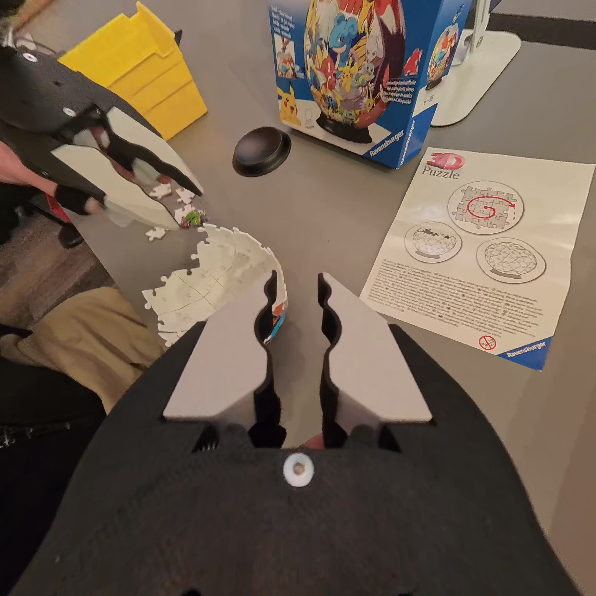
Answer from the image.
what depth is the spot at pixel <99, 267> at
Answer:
~143.7 cm.
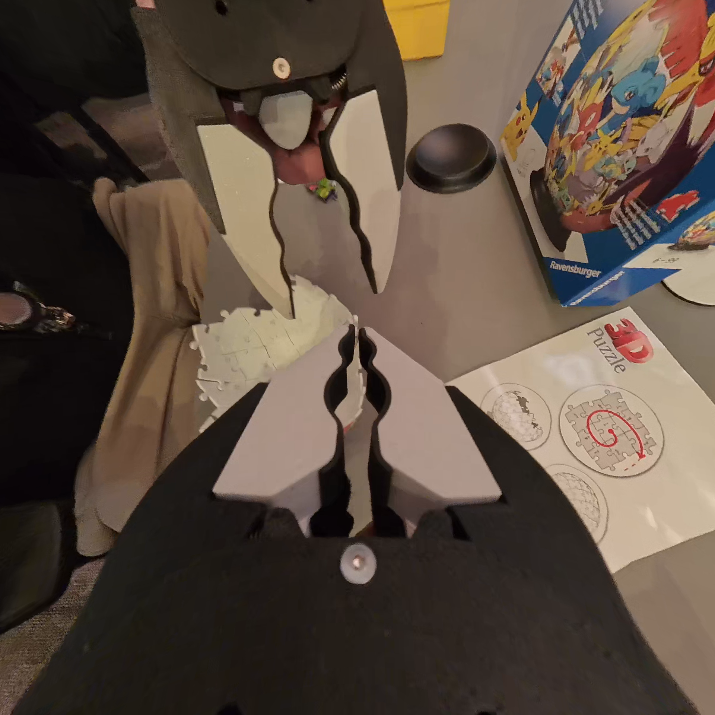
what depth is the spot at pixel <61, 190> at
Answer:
~30.1 cm.
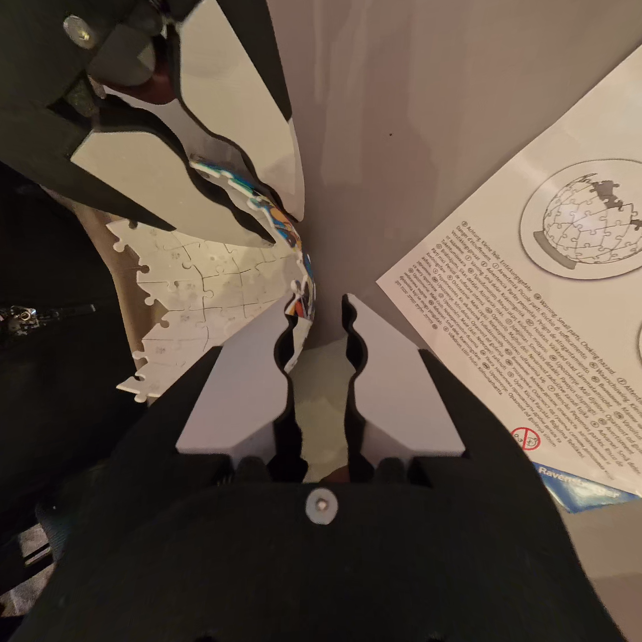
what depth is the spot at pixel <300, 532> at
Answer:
~4.6 cm.
